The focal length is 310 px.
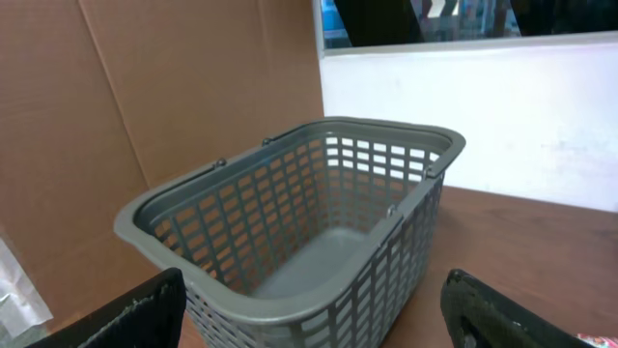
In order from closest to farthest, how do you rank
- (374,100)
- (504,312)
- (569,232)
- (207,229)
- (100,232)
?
(504,312) → (207,229) → (100,232) → (569,232) → (374,100)

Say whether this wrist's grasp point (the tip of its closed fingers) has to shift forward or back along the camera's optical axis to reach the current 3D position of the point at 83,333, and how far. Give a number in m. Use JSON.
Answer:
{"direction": "back", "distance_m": 0.036}

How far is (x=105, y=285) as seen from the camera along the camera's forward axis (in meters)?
0.511

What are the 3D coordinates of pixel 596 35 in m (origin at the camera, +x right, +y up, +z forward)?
(0.567, 0.276, 0.618)

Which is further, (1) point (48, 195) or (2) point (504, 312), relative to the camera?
(1) point (48, 195)

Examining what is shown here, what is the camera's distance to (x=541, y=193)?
0.762m

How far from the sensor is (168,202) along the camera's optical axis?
15.78 inches

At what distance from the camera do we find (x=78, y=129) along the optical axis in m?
0.444

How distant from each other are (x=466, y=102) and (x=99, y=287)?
858 mm

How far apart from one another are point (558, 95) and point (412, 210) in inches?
23.33

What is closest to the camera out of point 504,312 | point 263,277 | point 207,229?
point 504,312

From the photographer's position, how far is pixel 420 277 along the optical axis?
0.547m

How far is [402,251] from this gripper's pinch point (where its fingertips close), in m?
0.308

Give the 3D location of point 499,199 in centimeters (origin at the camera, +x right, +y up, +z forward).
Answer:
(47.7, -6.4, 78.9)

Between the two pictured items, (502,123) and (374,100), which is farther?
(374,100)

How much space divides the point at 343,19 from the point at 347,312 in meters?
0.817

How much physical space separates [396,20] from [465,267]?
2.029 feet

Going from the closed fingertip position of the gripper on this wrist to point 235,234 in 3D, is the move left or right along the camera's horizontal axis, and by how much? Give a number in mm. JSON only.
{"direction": "left", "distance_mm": 120}

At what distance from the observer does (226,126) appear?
0.671 meters

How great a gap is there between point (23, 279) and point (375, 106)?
824 mm

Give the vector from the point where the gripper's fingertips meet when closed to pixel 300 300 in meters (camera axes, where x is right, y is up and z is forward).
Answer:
(-0.006, -0.055, 0.126)

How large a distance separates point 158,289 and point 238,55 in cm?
66.0

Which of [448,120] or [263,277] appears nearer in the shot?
[263,277]

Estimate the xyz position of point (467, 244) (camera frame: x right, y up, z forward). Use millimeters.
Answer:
(330, -147, 657)

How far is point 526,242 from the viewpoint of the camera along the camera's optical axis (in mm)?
638

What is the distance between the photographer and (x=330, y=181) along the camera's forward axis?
65.3cm

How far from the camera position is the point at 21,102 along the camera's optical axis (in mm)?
389
